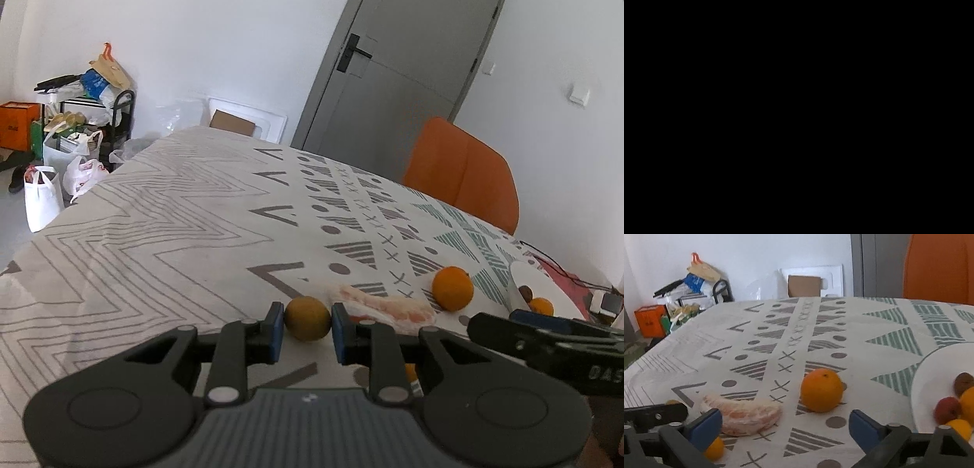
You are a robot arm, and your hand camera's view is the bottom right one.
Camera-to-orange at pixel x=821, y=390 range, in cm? 20.9 centimetres
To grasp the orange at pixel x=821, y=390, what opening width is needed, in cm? 4.1 centimetres
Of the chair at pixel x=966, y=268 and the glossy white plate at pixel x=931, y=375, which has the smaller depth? The glossy white plate
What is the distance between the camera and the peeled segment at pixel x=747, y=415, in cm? 20.6 centimetres
